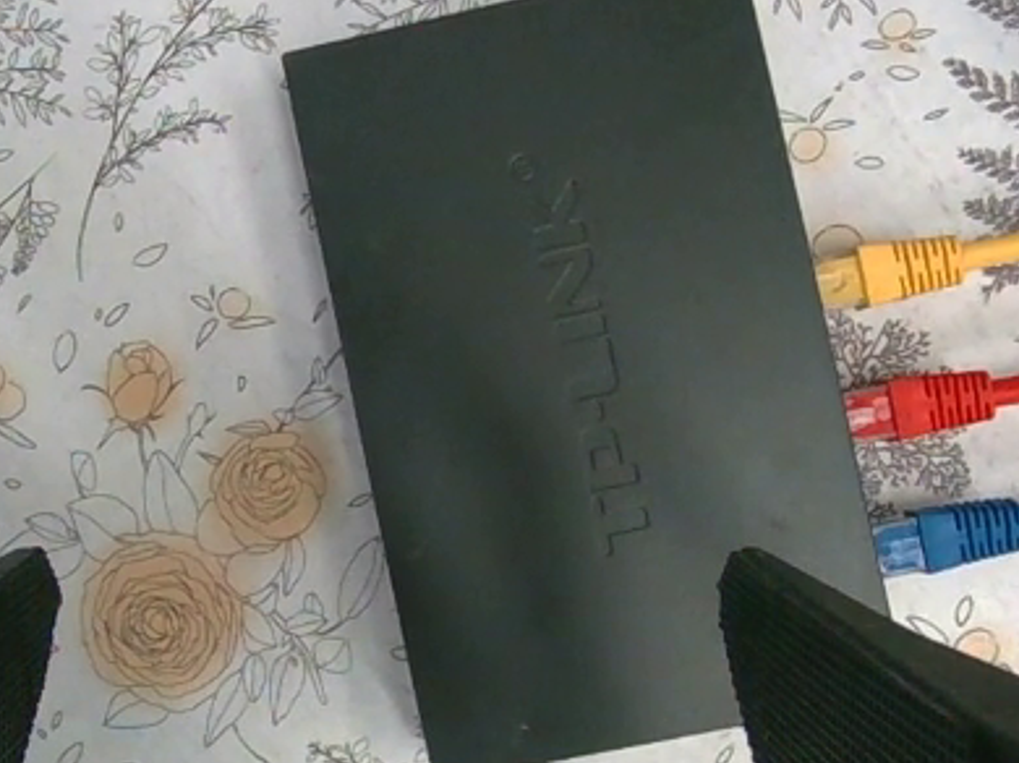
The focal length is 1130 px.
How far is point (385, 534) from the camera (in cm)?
23.6
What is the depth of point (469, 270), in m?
0.24
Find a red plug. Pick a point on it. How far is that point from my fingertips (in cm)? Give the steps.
Where the fingertips would meet: pixel (391, 561), depth: about 14.9 cm
Red plug: pixel (921, 406), depth: about 23.5 cm
Ahead = object depth - fingertip depth = 23.5 - 14.9 = 8.6 cm
Right of the fingertips: about 11.0 cm
Down from the fingertips: about -2.2 cm
Distance = sqrt(ahead^2 + right^2 + down^2) = sqrt(8.6^2 + 11.0^2 + (-2.2)^2) = 14.1 cm
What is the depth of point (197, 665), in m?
0.27
